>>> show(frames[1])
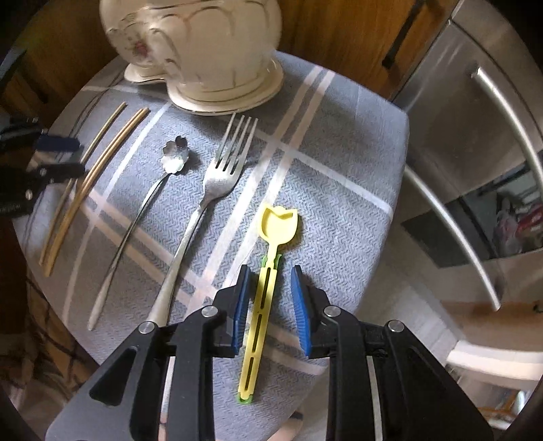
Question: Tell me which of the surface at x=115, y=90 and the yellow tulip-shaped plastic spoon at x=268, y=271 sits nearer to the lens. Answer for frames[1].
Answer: The yellow tulip-shaped plastic spoon at x=268, y=271

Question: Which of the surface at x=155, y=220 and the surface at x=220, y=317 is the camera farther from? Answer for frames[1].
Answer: The surface at x=155, y=220

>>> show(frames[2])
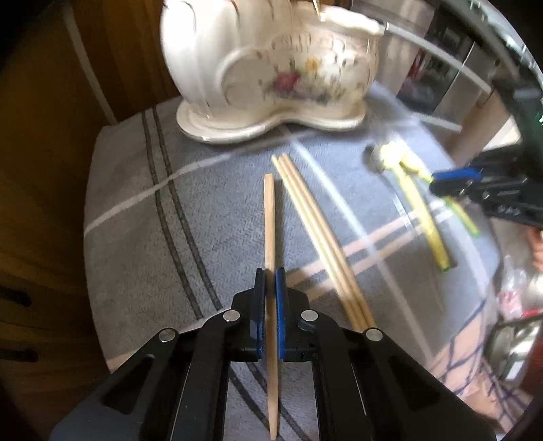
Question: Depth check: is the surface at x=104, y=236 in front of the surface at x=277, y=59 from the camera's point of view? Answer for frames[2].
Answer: No

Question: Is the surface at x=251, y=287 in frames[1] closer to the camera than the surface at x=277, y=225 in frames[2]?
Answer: Yes

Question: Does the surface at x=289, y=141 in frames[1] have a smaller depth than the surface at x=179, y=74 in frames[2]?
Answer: No

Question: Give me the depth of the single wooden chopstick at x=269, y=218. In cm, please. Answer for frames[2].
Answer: About 14.7 cm

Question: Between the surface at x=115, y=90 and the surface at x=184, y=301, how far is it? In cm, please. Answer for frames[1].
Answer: About 25.7 cm

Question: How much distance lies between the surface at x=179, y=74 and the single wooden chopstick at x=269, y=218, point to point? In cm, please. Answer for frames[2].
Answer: About 12.1 cm

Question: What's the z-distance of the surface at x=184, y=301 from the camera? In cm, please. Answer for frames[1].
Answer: About 12.3 cm

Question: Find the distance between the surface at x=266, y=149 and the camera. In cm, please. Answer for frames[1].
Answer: About 15.2 cm

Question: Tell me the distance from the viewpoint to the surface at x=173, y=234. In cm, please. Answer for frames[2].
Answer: About 14.1 cm

